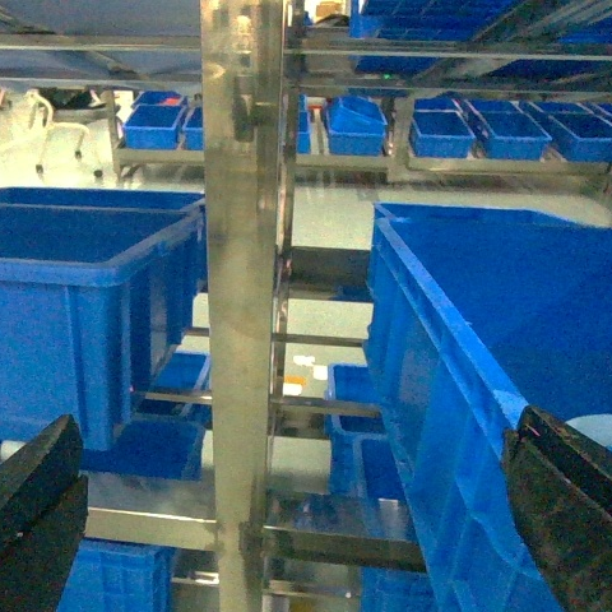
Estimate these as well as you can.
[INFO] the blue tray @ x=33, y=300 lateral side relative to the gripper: left
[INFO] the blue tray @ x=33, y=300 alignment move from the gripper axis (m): left by 0.184, then down by 0.128
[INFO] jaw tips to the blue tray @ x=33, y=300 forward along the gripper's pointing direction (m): 0.289
